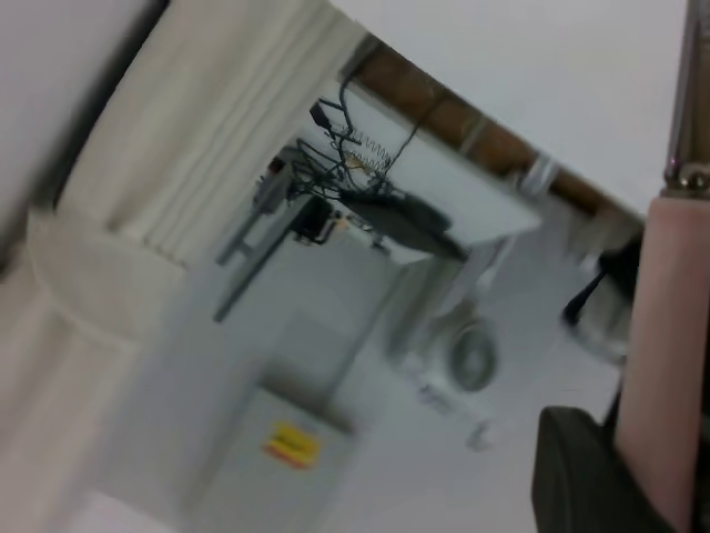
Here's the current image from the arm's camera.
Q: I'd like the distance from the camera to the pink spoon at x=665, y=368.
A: 0.104 meters.
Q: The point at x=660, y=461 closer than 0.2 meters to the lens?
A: Yes.
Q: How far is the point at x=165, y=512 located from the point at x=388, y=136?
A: 2.133 meters.
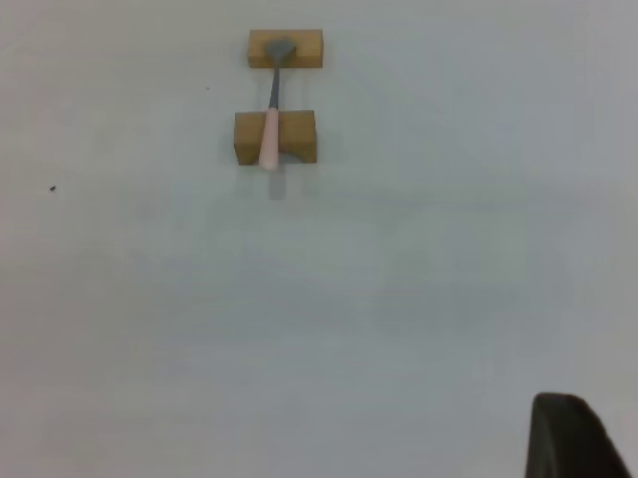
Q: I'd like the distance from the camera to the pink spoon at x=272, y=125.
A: 0.547 meters.
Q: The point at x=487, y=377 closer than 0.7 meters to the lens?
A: Yes.
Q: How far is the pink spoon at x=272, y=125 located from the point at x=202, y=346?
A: 0.172 meters.
